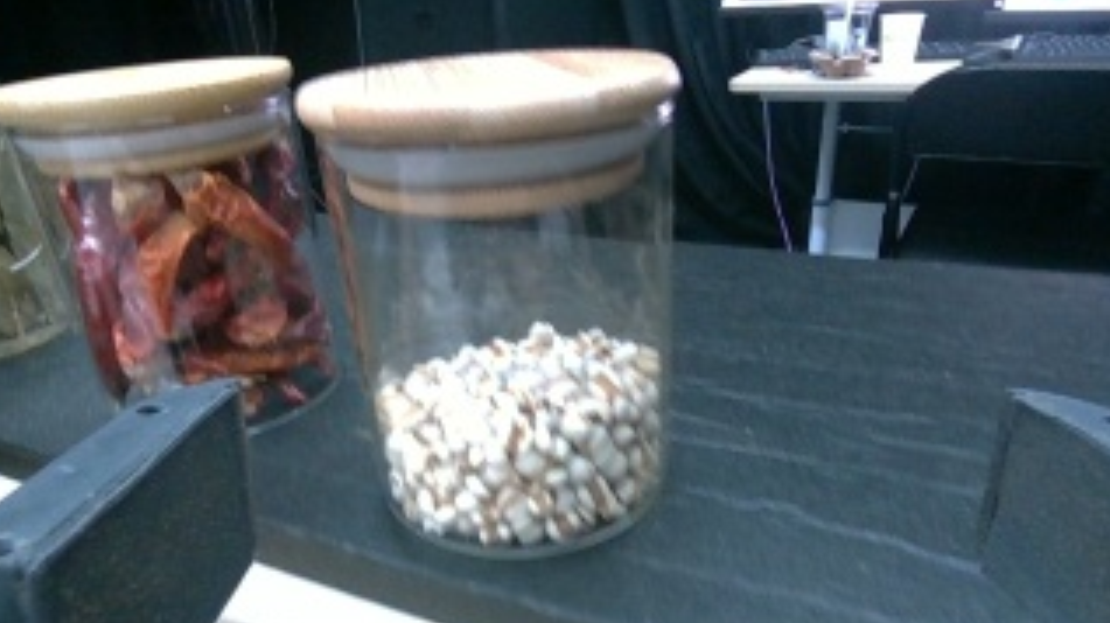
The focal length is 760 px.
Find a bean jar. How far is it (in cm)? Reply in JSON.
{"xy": [509, 295], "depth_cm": 12.6}
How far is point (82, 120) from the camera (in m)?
0.156
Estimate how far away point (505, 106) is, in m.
0.110
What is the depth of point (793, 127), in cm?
197.8
